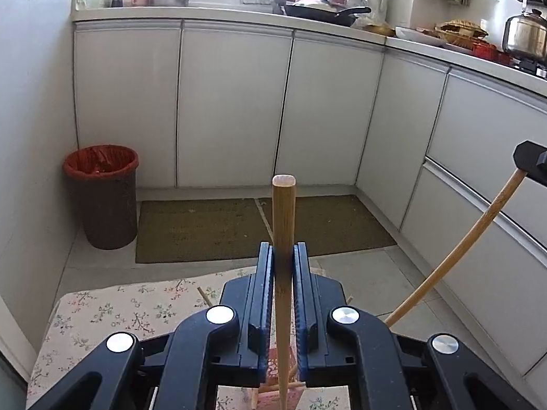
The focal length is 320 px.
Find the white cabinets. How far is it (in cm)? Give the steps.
Location: (233, 104)
Edges: (178, 103), (281, 110)
Apparent size = √((281 − 178)² + (110 − 103)²) = 103 px
Physical size ≈ 39.4 cm
Depth = focal length × physical size / apparent size = 320 × 39.4 / 103 = 122.4 cm
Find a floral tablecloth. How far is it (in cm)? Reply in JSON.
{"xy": [117, 318], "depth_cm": 47.6}
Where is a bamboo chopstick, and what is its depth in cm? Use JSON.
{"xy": [284, 219], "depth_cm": 10.5}
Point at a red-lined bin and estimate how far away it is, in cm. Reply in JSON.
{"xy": [103, 196], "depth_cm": 87.5}
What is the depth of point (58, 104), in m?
0.823
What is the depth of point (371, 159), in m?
1.365
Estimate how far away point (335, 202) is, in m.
1.484
